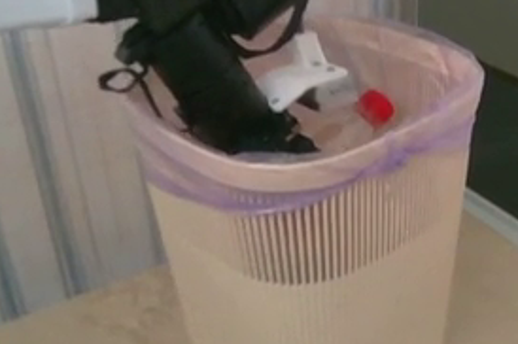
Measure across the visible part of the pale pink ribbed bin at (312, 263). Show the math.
Physical size ≈ 25.2 cm
Opposite edges: (174, 276), (459, 200)
Size in the image = √((459 - 174)² + (276 - 200)²) = 295 px
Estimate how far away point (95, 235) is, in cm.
89.6
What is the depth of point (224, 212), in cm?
52.8
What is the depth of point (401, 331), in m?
0.625
